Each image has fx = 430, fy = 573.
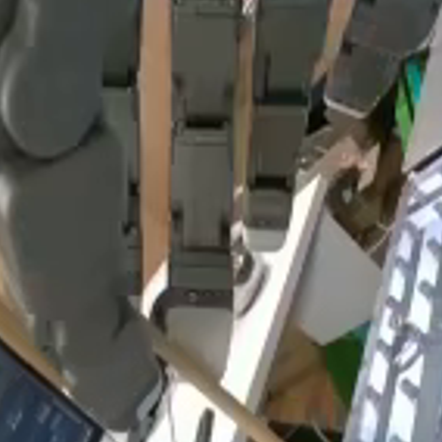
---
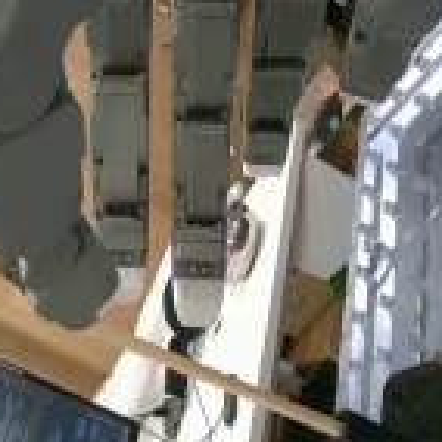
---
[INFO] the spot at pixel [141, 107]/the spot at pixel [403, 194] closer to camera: The spot at pixel [141, 107]
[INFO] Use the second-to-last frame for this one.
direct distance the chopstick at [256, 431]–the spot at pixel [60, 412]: 72.2cm
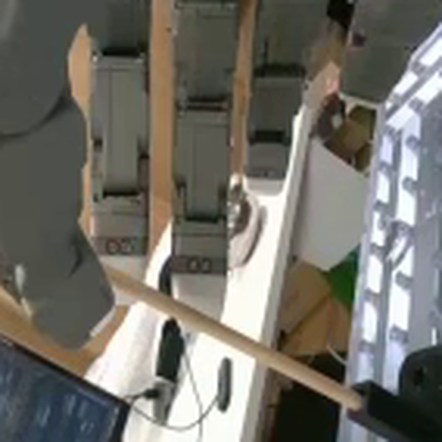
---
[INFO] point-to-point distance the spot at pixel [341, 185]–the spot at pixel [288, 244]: 16.0cm
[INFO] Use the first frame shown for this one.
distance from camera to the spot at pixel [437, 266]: 26.5cm
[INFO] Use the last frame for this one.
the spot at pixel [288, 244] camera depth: 62.9cm
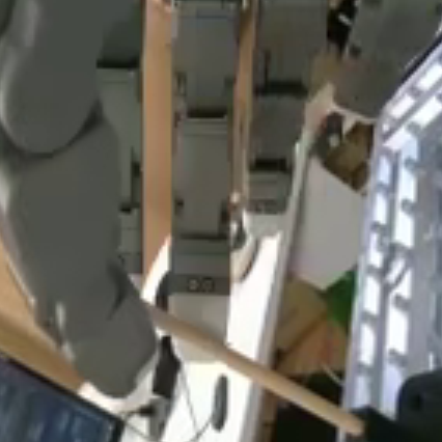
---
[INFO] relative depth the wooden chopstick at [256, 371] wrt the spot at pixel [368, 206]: -14.1cm
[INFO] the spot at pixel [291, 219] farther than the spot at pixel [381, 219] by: 37.0cm
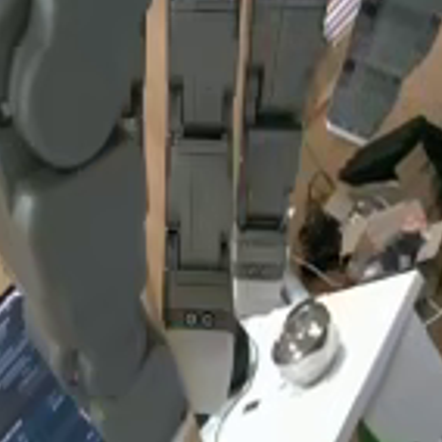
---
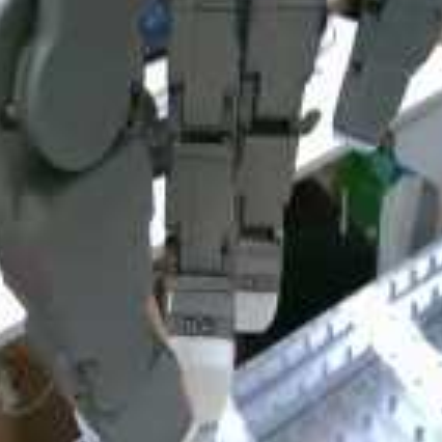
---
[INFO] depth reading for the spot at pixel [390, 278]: 44.0cm
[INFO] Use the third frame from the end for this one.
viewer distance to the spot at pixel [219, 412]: 58.6cm
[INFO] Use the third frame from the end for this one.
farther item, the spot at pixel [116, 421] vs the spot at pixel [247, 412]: The spot at pixel [116, 421]
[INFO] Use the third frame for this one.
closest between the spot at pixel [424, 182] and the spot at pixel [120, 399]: The spot at pixel [424, 182]
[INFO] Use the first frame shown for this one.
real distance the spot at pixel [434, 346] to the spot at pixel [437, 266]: 4.4cm
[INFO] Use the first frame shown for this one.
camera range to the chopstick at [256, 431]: 14.6cm
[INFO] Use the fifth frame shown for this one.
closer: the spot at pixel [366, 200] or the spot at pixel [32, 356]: The spot at pixel [32, 356]
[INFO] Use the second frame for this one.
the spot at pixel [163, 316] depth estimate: 99.3cm
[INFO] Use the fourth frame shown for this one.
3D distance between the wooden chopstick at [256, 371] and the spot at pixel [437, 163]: 16.4cm
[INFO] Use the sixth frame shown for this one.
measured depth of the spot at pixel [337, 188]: 151.6cm
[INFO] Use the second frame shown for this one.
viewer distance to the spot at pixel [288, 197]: 68.1cm
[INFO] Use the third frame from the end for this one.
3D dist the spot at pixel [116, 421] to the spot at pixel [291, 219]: 43.9cm
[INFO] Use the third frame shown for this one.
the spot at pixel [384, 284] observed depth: 26.5cm
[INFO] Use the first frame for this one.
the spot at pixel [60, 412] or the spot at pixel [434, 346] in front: The spot at pixel [434, 346]
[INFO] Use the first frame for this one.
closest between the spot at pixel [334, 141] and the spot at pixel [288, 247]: The spot at pixel [288, 247]
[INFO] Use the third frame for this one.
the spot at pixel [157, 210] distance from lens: 286.9cm
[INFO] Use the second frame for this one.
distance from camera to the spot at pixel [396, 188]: 28.8cm
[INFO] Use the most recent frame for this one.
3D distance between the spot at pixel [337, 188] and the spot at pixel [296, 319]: 62.9cm
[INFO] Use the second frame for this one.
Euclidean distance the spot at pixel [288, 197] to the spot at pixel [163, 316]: 43.9cm
